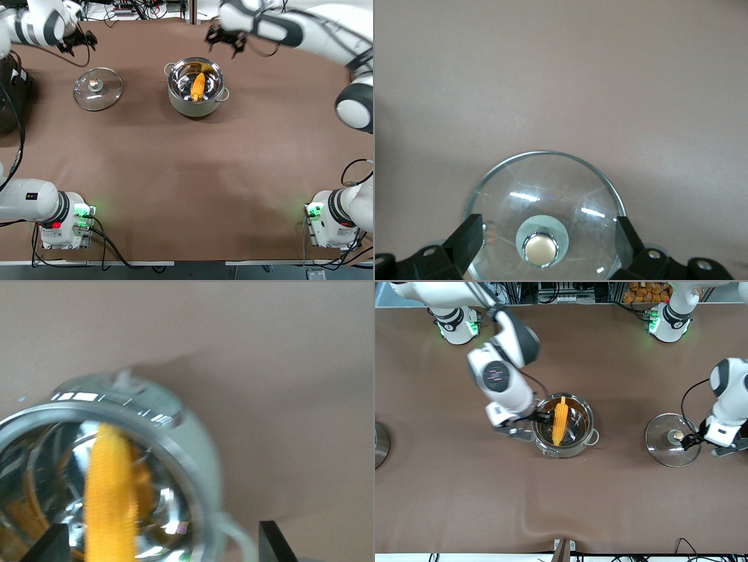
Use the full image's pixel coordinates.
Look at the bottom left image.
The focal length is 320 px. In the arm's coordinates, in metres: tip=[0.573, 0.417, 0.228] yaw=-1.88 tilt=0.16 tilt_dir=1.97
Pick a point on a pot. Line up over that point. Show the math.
Pot: at (186, 458)
Where the gripper would land: (186, 459)
Error right in the picture ≈ 0.001 m
Error up in the picture ≈ 0.001 m
Picture right, in the arm's axes = (cos(yaw), sin(yaw)) = (cos(-1.88), sin(-1.88)) = (-0.304, -0.953)
Picture up, in the arm's axes = (-sin(yaw), cos(yaw)) = (0.953, -0.304)
Move = error right × picture right + error up × picture up = 0.001 × (-0.304, -0.953) + 0.001 × (0.953, -0.304) = (0.001, -0.001) m
New position = tip + move = (0.573, 0.417) + (0.001, -0.001) = (0.574, 0.416) m
Length of the move = √(0.001² + (-0.001)²) = 0.001 m
Lined up before moving (within 0.02 m)? 0.001 < 0.02, so yes
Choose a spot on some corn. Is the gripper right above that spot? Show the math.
Corn: at (111, 516)
Where the gripper would land: (186, 459)
Error right in the picture ≈ -0.074 m
Error up in the picture ≈ -0.068 m
Picture right, in the arm's axes = (cos(yaw), sin(yaw)) = (cos(-1.88), sin(-1.88)) = (-0.304, -0.953)
Picture up, in the arm's axes = (-sin(yaw), cos(yaw)) = (0.953, -0.304)
Move = error right × picture right + error up × picture up = -0.074 × (-0.304, -0.953) + (-0.068) × (0.953, -0.304) = (-0.042, 0.091) m
New position = tip + move = (0.573, 0.417) + (-0.042, 0.091) = (0.531, 0.508) m
Length of the move = √((-0.042)² + 0.091²) = 0.100 m
Lined up (within 0.02 m)? 0.100 ≥ 0.02, so no
